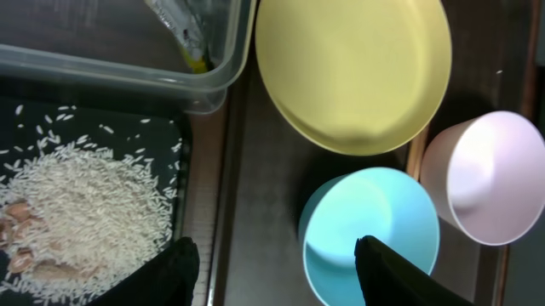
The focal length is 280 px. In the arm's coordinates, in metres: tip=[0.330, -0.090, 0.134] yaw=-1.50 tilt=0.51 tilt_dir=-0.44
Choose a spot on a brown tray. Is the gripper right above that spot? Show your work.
Brown tray: pixel (271, 178)
Spot straight below the gripper: (228, 191)
Error right in the image ≈ 0.036 m
Error up in the image ≈ 0.010 m
Image right, in the arm's axes = (cos(yaw), sin(yaw)) = (cos(-1.50), sin(-1.50)) = (0.071, -0.997)
Image up, in the arm's axes = (-sin(yaw), cos(yaw)) = (0.997, 0.071)
Move = error right × image right + error up × image up = 0.036 × (0.071, -0.997) + 0.010 × (0.997, 0.071) = (0.013, -0.035) m
Goal = tip + move = (0.330, -0.090) + (0.013, -0.035) = (0.343, -0.125) m
Length of the move = √(0.013² + (-0.035)²) = 0.037 m
Lined up (within 0.02 m)? 0.037 ≥ 0.02, so no
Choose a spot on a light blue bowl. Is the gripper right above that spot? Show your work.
Light blue bowl: pixel (371, 202)
Spot straight below the gripper: (228, 191)
Error right in the image ≈ 0.130 m
Error up in the image ≈ -0.013 m
Image right, in the arm's axes = (cos(yaw), sin(yaw)) = (cos(-1.50), sin(-1.50)) = (0.071, -0.997)
Image up, in the arm's axes = (-sin(yaw), cos(yaw)) = (0.997, 0.071)
Move = error right × image right + error up × image up = 0.130 × (0.071, -0.997) + (-0.013) × (0.997, 0.071) = (-0.004, -0.131) m
Goal = tip + move = (0.330, -0.090) + (-0.004, -0.131) = (0.326, -0.221) m
Length of the move = √((-0.004)² + (-0.131)²) = 0.131 m
Lined up (within 0.02 m)? 0.131 ≥ 0.02, so no
